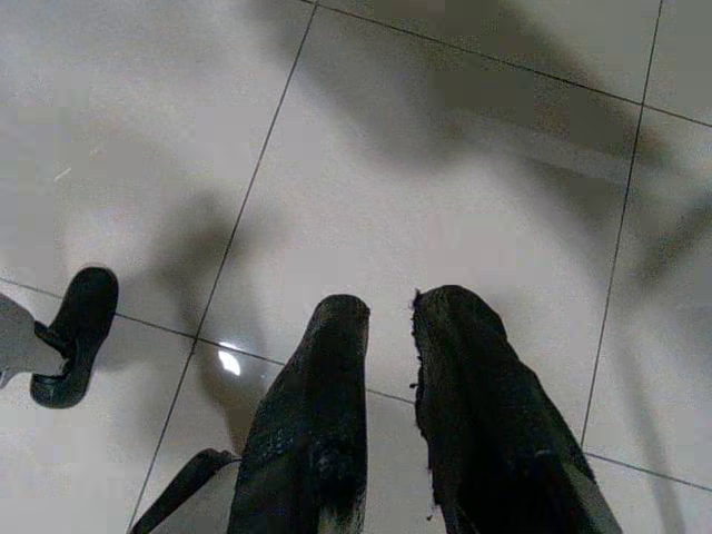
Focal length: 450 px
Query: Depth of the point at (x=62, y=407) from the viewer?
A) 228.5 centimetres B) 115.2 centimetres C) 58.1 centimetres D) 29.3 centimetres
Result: C
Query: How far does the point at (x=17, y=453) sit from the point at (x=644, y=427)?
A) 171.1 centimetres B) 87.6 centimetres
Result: B
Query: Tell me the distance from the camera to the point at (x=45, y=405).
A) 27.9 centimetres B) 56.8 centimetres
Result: B
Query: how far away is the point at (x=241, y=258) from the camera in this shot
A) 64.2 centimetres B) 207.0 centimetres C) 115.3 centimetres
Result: A
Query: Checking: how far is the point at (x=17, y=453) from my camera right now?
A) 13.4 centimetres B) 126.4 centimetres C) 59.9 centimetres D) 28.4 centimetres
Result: C
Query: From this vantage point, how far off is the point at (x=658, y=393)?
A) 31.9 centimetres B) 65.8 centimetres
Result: B
